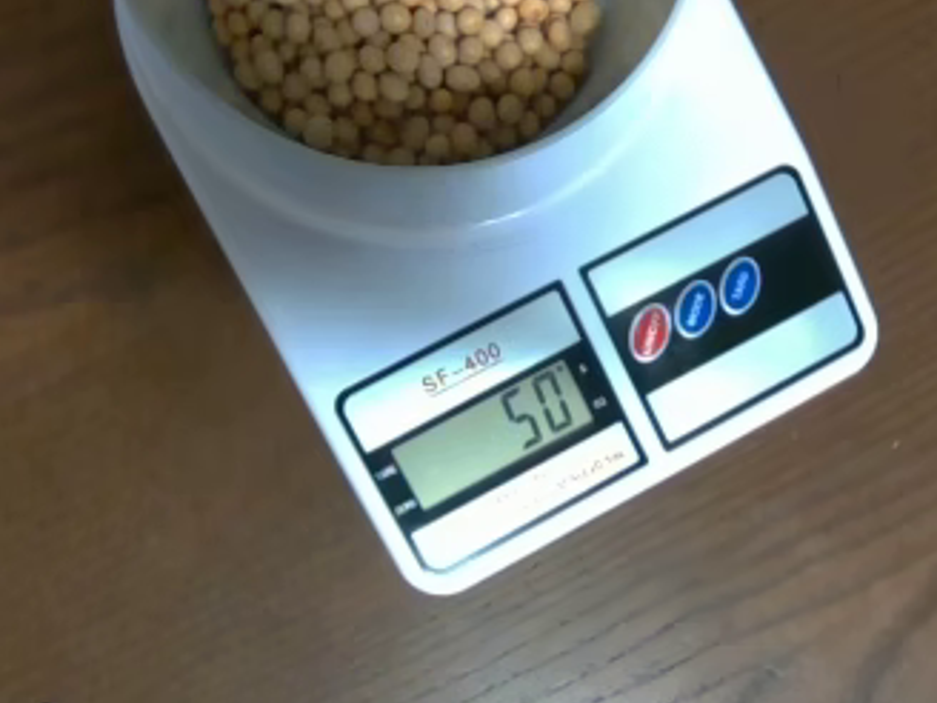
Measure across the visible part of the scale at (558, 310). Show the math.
Actual size ~ 15.0 cm
Edges: (245, 285), (738, 20)
Size in the image = sqrt((738 - 245)**2 + (285 - 20)**2) = 560 px
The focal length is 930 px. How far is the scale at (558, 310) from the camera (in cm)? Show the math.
Depth = focal length * actual size / size in the image = 930 * 15.0 / 560 = 24.9 cm
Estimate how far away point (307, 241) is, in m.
0.235
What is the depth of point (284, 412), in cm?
25.8
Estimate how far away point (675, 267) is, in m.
0.252
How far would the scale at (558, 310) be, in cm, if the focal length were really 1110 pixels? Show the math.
Depth = focal length * actual size / size in the image = 1110 * 15.0 / 560 = 29.7 cm
